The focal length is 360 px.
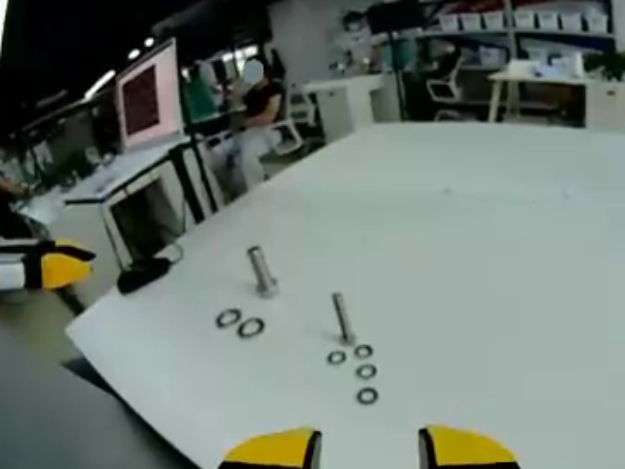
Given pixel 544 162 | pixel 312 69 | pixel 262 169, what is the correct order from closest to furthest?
pixel 544 162, pixel 262 169, pixel 312 69

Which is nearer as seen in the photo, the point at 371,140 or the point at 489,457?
the point at 489,457

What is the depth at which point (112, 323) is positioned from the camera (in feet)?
1.700

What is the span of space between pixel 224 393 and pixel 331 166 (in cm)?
70.2

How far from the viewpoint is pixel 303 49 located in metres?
5.714

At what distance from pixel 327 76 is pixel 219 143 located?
3.729m

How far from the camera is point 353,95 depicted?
3.498 meters

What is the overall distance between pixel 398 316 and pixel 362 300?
0.054 m

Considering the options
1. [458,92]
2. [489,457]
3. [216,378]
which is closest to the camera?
[489,457]

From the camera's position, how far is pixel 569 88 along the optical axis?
3.099 metres

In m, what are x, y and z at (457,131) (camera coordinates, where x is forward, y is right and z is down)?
(1.026, 0.436, -0.325)

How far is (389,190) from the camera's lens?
70.3 cm

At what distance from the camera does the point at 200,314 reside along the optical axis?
0.478 metres

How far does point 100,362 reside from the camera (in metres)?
0.432

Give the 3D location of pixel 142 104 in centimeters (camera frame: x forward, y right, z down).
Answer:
(85.5, -46.3, -35.2)

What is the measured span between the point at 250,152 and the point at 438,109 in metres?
2.827

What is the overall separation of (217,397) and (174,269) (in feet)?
1.122

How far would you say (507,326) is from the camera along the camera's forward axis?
0.318 m

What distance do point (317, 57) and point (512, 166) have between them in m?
5.785

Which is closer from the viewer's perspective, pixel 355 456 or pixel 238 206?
pixel 355 456

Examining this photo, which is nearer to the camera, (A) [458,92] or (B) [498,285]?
(B) [498,285]

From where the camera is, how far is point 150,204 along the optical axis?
2.339m

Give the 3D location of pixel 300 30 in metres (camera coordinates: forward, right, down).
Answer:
(5.583, -0.301, -3.538)
